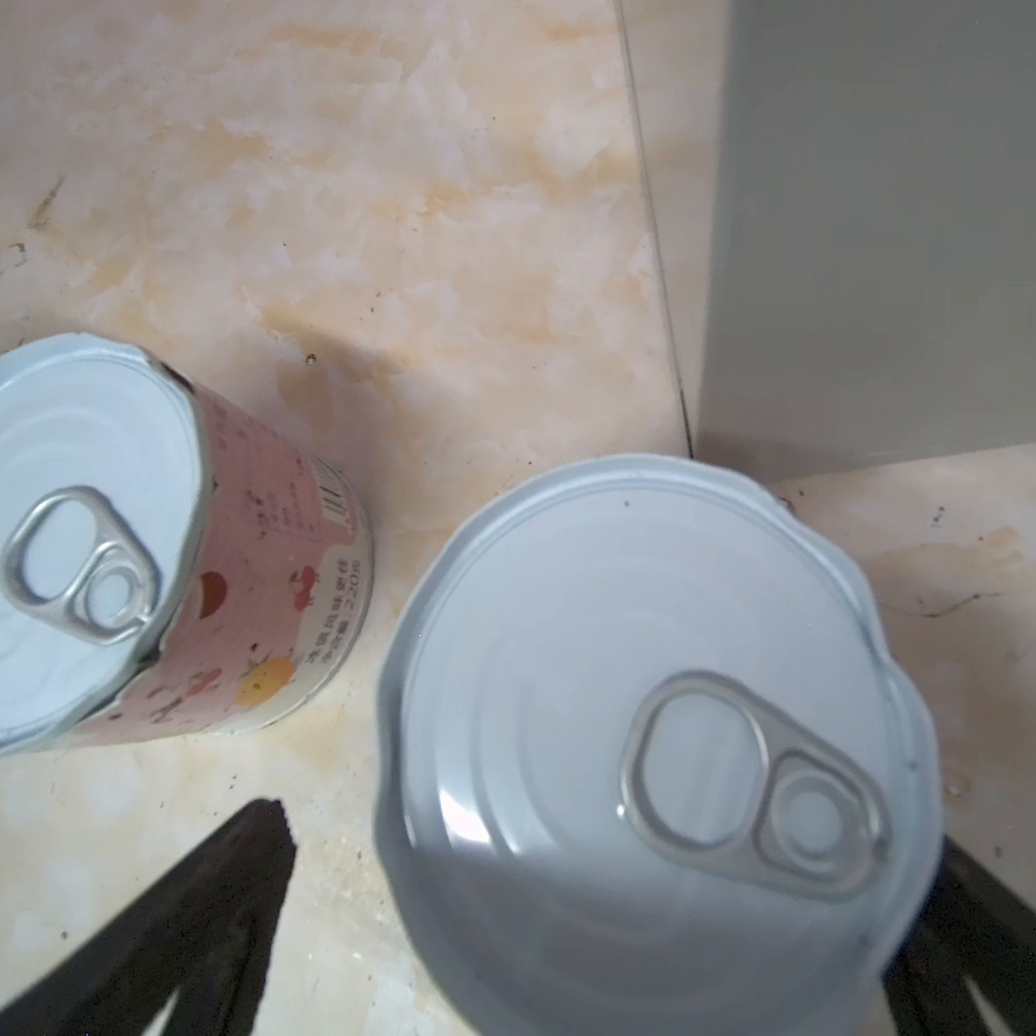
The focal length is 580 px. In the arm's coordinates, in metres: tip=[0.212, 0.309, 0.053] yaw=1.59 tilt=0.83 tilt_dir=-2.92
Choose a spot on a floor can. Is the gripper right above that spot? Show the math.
Floor can: at (658, 718)
Spot straight below the gripper: (561, 822)
Error right in the picture ≈ 0.017 m
Error up in the picture ≈ 0.015 m
Picture right, in the arm's axes = (cos(yaw), sin(yaw)) = (cos(1.59), sin(1.59)) = (-0.019, 1.000)
Picture up, in the arm's axes = (-sin(yaw), cos(yaw)) = (-1.000, -0.019)
Move = error right × picture right + error up × picture up = 0.017 × (-0.019, 1.000) + 0.015 × (-1.000, -0.019) = (-0.015, 0.017) m
New position = tip + move = (0.212, 0.309) + (-0.015, 0.017) = (0.197, 0.326) m
Distance to move = √((-0.015)² + 0.017²) = 0.023 m
Lined up (within 0.02 m)? 0.023 ≥ 0.02, so no
